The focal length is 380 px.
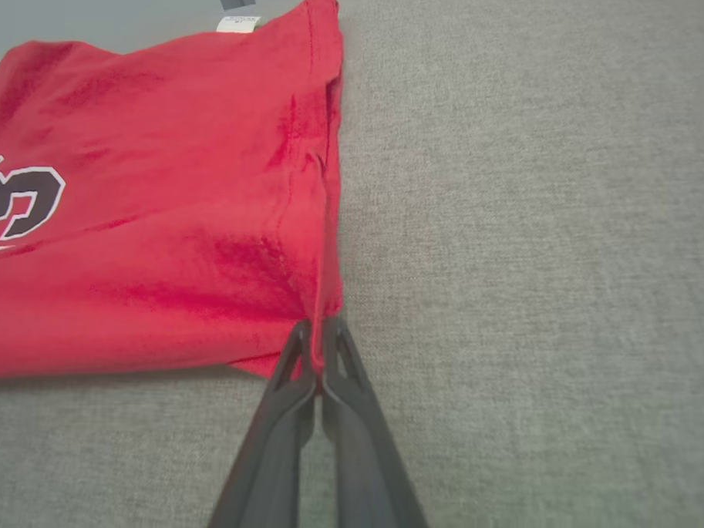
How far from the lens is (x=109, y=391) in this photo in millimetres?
121

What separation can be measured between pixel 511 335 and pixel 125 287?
12.8 centimetres

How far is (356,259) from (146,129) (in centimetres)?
13.3

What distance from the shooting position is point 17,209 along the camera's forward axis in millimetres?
169

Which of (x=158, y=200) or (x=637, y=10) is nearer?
(x=158, y=200)

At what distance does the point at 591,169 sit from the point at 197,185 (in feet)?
0.500

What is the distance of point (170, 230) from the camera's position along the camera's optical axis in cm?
13.2

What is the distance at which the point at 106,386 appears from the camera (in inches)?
4.82

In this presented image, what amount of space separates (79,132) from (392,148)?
0.548 ft

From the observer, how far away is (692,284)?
0.395 ft

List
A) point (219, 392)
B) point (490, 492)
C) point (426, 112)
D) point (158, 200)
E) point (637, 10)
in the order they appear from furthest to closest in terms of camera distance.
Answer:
point (637, 10), point (426, 112), point (158, 200), point (219, 392), point (490, 492)

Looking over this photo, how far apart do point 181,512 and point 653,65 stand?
0.255 m

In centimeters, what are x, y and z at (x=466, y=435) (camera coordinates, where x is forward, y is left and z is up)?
(10.4, -3.1, -4.7)

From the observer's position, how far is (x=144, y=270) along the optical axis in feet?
0.419

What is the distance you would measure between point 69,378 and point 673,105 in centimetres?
25.4

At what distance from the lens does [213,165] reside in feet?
0.541

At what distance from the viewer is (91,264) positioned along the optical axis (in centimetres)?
13.2

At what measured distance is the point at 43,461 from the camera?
11.2 cm

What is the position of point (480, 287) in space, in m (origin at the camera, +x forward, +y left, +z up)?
(0.126, -0.041, -0.008)

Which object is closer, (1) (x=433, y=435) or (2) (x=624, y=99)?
(1) (x=433, y=435)

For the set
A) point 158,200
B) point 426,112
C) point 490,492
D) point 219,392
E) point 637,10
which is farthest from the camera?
point 637,10

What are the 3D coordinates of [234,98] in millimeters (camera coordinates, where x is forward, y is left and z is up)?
(188, 58, 81)

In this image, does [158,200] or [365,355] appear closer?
[365,355]
